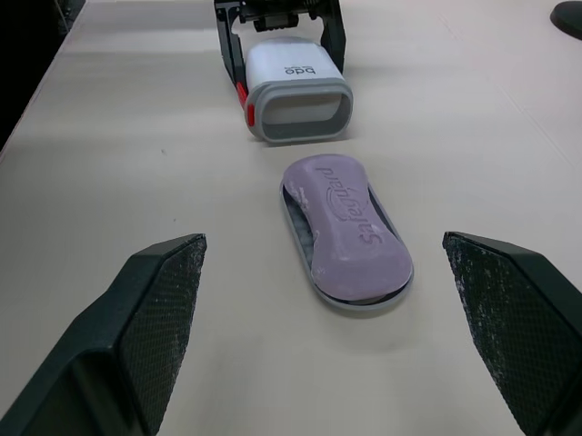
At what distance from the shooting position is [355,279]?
16.1 centimetres

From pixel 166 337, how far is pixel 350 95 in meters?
0.207

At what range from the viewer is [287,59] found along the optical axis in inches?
9.50

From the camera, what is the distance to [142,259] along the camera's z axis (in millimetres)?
74

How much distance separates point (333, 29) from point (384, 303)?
202 mm

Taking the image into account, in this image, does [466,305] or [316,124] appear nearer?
[466,305]

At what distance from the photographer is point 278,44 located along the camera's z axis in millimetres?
257

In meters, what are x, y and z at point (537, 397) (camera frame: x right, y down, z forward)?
(0.046, 0.033, 0.065)

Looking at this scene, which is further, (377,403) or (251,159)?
(251,159)

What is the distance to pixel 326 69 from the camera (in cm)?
23.7

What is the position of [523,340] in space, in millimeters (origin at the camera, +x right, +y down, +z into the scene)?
(45, 24, 69)

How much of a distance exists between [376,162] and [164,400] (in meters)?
0.206

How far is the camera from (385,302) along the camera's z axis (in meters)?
0.166

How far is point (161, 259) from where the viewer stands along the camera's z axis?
0.244ft

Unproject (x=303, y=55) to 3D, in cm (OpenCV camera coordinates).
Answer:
(0.7, -11.4, 24.7)

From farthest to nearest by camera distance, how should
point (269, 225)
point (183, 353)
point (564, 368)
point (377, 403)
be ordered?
point (269, 225) > point (377, 403) > point (183, 353) > point (564, 368)

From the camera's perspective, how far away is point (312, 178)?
19.2cm

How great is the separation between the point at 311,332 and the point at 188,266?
91mm

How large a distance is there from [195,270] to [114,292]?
0.100 ft

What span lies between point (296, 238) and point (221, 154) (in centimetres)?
9.8

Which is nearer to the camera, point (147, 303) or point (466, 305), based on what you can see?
point (147, 303)

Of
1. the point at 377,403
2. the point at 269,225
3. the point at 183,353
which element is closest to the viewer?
the point at 183,353

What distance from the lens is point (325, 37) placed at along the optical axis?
0.884ft
